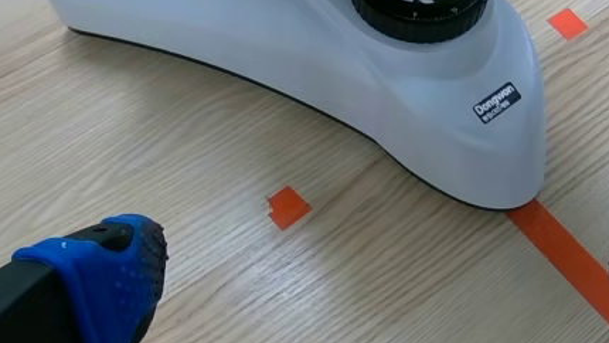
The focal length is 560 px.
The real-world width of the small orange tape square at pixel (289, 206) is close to 1.9 cm.
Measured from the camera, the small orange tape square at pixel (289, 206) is 29.5 cm away.
